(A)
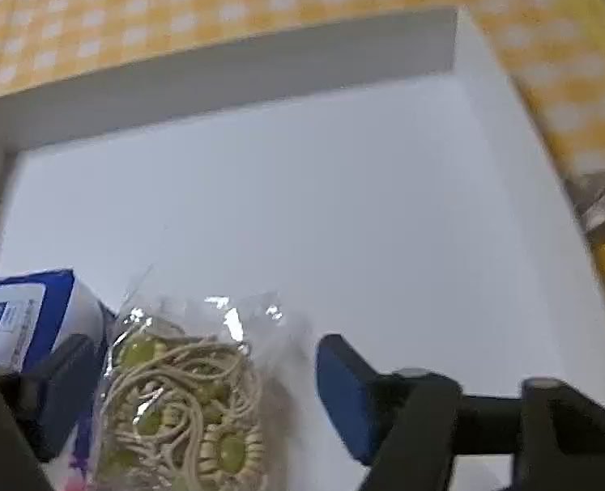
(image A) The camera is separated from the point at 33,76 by 43.3 centimetres.
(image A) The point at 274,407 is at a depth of 26.7 centimetres.
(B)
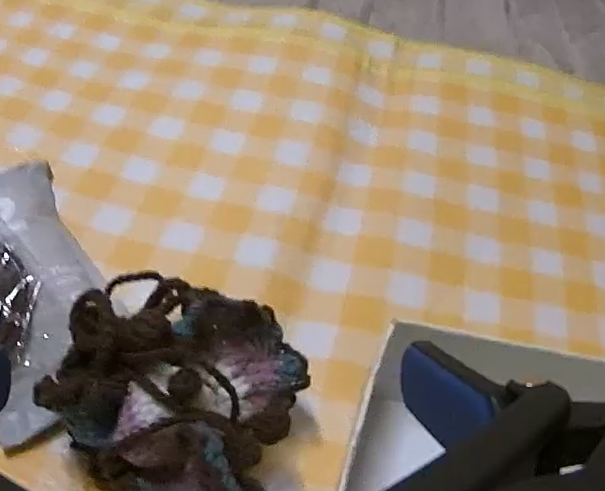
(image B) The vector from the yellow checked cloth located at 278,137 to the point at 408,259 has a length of 11.2 centimetres.
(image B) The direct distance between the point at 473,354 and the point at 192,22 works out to 34.3 centimetres.
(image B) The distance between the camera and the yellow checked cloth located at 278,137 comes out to 36.3 centimetres.
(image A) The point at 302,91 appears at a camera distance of 37.0 centimetres.
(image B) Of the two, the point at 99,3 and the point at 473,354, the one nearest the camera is the point at 473,354.
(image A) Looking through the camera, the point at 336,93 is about 37.1 centimetres away.
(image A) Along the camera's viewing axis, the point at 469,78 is 34.6 centimetres out.
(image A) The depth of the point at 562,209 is 25.2 centimetres.
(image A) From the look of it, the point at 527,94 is 35.8 centimetres from the camera.
